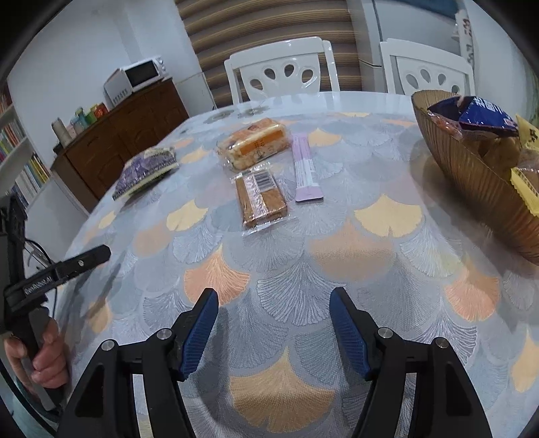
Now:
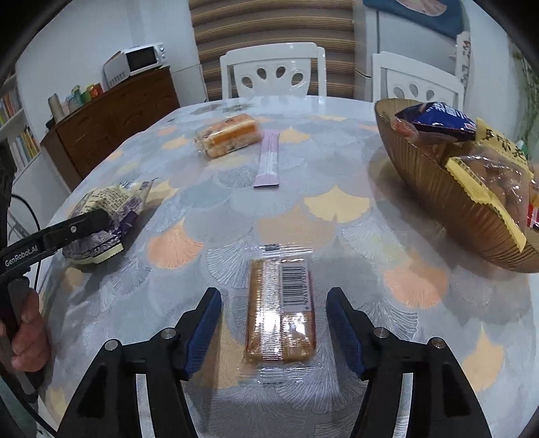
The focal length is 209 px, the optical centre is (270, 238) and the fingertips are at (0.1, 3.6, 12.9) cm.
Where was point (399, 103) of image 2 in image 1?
[429, 95]
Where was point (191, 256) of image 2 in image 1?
[239, 291]
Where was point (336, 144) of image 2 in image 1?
[369, 144]
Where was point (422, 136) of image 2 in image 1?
[466, 134]
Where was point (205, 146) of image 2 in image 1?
[231, 157]
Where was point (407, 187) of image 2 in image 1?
[452, 187]
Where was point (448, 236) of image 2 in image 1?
[495, 239]
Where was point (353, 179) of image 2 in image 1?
[399, 184]
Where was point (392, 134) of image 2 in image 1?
[440, 136]
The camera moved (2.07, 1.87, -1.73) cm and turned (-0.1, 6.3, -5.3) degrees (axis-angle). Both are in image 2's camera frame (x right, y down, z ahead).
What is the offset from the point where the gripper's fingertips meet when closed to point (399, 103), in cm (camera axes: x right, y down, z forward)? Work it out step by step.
Same point in image 1: (429, 95)
Lens distortion: too large to triangulate
Depth by eye: about 17.8 cm
Right of the camera: about 15.8 cm
Down from the camera: about -16.7 cm
Offset = (right, down, depth) - fingertips = (15.8, -16.7, 17.8) - (0.1, 3.6, 12.9) = (15.7, -20.3, 4.9) cm
Between the fingers? no
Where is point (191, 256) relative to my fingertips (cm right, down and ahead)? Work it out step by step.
Same point in image 1: (239, 291)
Lens distortion: small
Without the rotation = (239, 291) rotated by (0.1, -6.3, 5.3) degrees = (210, 288)
Shift in y = 288 - 256 = 32 px
Pixels from centre = 288 - 238 = 50 px
Depth = (focal length * move down - pixels from centre * move ahead) / shift = (209 * 1.87 - 50 * (-1.73)) / 32 = (390.83 - (-86.5)) / 32 = 477.33 / 32 = 14.9 cm
Right of the camera: about -6.0 cm
Down from the camera: about 1.4 cm
Offset = (right, down, depth) - fingertips = (-6.0, 1.4, 14.9) - (0.1, 3.6, 12.9) = (-6.1, -2.2, 2.0) cm
Between the fingers? no
